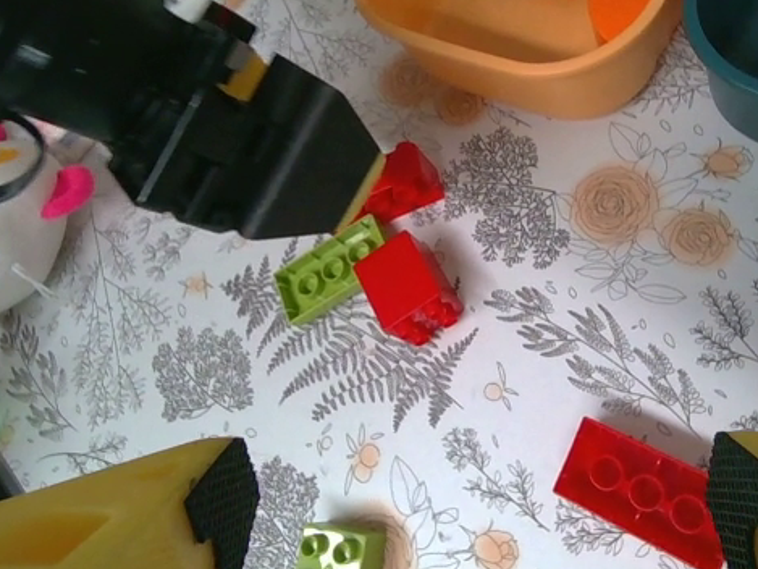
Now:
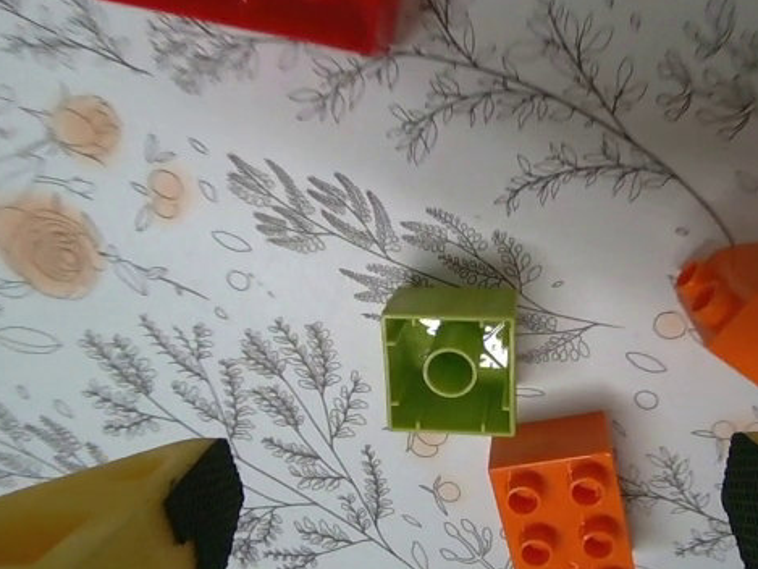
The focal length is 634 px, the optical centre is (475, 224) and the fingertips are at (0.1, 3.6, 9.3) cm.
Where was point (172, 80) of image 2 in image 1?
[562, 539]
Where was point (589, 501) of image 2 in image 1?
out of view
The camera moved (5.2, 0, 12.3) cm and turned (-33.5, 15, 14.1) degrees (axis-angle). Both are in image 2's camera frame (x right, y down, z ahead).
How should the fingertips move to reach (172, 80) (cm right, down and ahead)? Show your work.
Match in image 1: (562, 539)
Lens distortion: small
Without the rotation = (562, 539) rotated by (33.5, -15, -14.1) degrees = (415, 139)
Shift in x = 415 - 172 = 243 px
Pixels from centre = 415 - 475 = -60 px
Depth = (focal length · move right - pixels from centre · move ahead) / shift = (634 · 5.2 - (-60) · 12.3) / 243 = (3296.8 - (-738)) / 243 = 4034.8 / 243 = 16.6 cm
Right of the camera = (x - centre x) · depth / focal length = (172 - 475) · 16.6 / 634 = -7.9 cm
Down from the camera = (y - centre y) · depth / focal length = (80 - 224) · 16.6 / 634 = -3.8 cm
From the fingertips = (right, down, depth) - fingertips = (-7.9, -3.8, 16.6) - (0.1, 3.6, 9.3) = (-8.0, -7.4, 7.3) cm
Would the fingertips close on that exact spot? no
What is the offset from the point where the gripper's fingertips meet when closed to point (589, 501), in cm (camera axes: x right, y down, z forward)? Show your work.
Match in image 1: out of view, so can't triangulate
Estimated depth ≈ 15.7 cm
Right of the camera = (x - centre x) · depth / focal length = (589 - 475) · 15.7 / 634 = 2.8 cm
Down from the camera = (y - centre y) · depth / focal length = (501 - 224) · 15.7 / 634 = 6.9 cm
From the fingertips = (right, down, depth) - fingertips = (2.8, 6.9, 15.7) - (0.1, 3.6, 9.3) = (2.7, 3.3, 6.4) cm
Would the fingertips close on that exact spot? no
